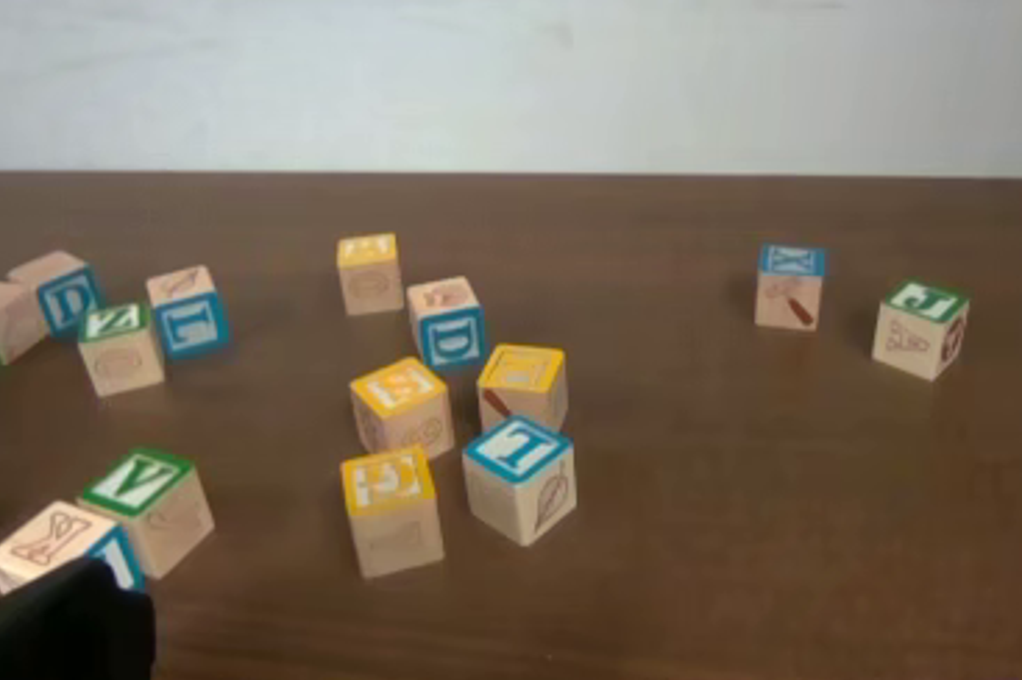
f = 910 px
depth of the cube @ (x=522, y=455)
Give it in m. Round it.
It's roughly 0.33 m from the lens.

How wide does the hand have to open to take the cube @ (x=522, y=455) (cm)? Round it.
Probably around 4 cm.

